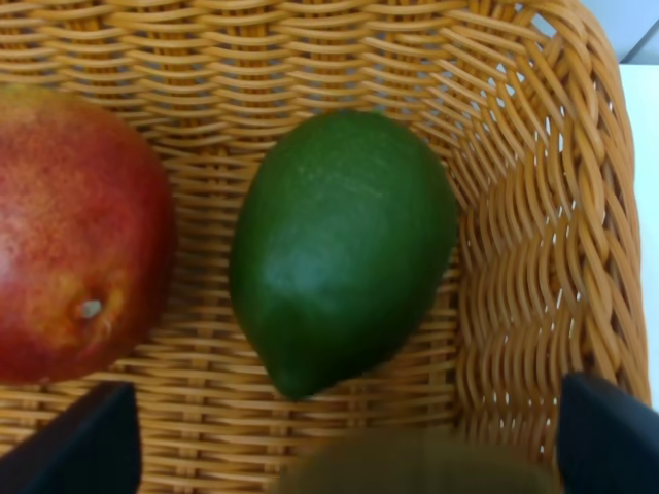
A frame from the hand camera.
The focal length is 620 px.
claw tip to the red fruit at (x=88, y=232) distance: 6.9 centimetres
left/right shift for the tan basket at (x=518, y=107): right by 4.8 centimetres
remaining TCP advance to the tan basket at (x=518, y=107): 7.7 centimetres
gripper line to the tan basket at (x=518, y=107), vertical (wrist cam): up by 4.5 centimetres
